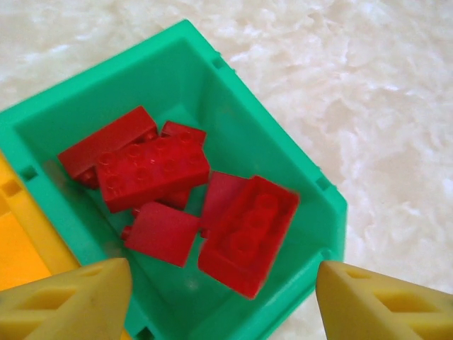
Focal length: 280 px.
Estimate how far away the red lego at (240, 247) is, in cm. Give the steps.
Physical span ≈ 6.0 cm
Edge pixels: (224, 283), (271, 183)
Span in pixels = √((271 − 224)² + (283 − 183)²) = 110 px
Depth = focal length × physical span / span in pixels = 280 × 6.0 / 110 = 15.3 cm
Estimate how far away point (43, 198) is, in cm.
12.5
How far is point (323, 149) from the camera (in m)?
0.24
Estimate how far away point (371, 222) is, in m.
0.23
